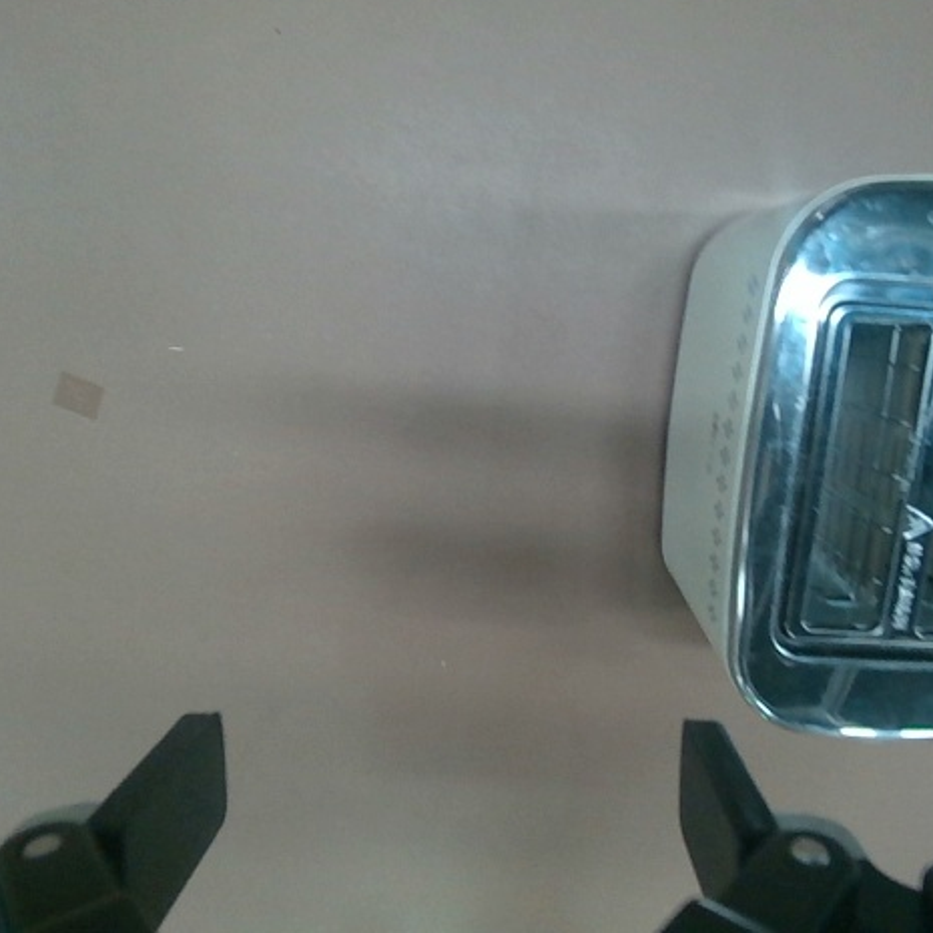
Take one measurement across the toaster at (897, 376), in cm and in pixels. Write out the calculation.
Physical size ≈ 24.7 cm
Endpoints: (850, 735), (924, 178)
Apparent size = √((924 − 850)² + (735 − 178)²) = 562 px
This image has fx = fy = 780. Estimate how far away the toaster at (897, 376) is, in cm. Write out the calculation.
Distance = focal length × physical size / apparent size = 780 × 24.7 / 562 = 34.3 cm
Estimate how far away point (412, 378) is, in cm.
50.4
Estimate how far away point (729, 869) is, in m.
0.12
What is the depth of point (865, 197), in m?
0.31
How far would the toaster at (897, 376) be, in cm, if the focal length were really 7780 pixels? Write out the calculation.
Distance = focal length × physical size / apparent size = 7780 × 24.7 / 562 = 341.9 cm
